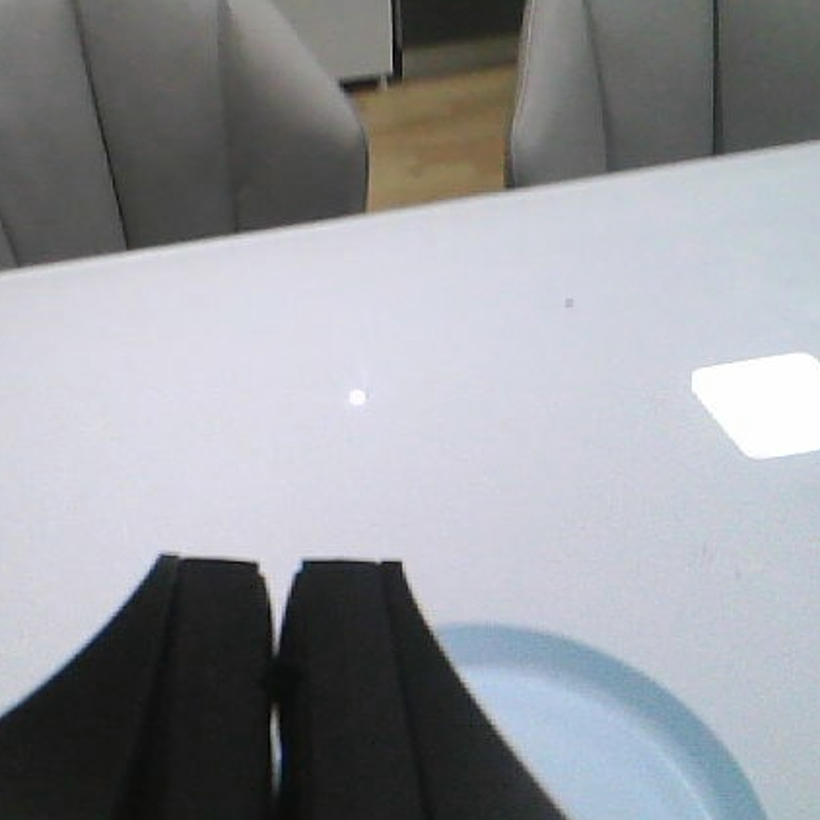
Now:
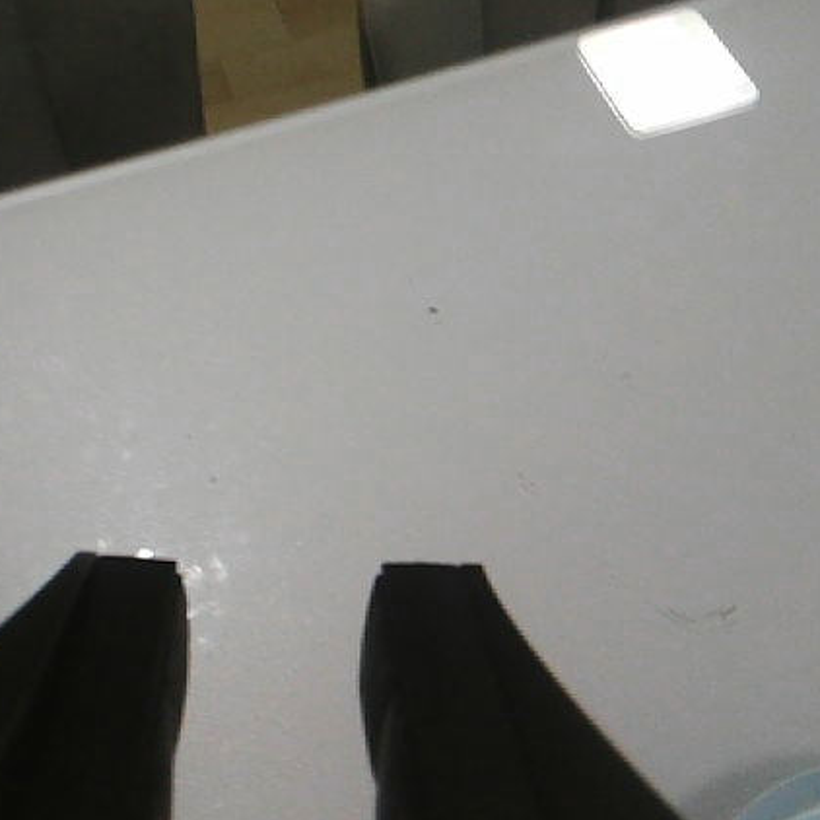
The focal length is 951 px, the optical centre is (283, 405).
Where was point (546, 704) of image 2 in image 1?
on the gripper
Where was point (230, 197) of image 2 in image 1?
[401, 241]
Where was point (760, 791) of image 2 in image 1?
out of view
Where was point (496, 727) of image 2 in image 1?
on the gripper
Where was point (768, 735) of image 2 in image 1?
out of view
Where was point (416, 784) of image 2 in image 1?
on the gripper
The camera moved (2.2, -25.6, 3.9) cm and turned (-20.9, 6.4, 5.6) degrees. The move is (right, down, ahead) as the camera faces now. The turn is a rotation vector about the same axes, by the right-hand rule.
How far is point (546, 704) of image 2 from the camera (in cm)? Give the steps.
Match in image 1: it moves with the camera, so can't triangulate
Depth by eye ≈ 8.7 cm
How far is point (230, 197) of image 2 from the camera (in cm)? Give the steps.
Match in image 1: (401, 241)
Lens distortion: small
With the camera's turn undone = (401, 241) rotated by (20.9, -6.4, -5.6) degrees = (265, -164)
Disparity in y = -164 − 197 = -361 px
Pixels from centre = -164 − 405 = -569 px
Depth = (focal length × move down − pixels from centre × move ahead) ÷ disparity = (951 × (-25.6) − (-569) × 3.9) ÷ (-361) = (-24345.6 − (-2219.1)) ÷ (-361) = -22126.5 ÷ (-361) = 61.3 cm
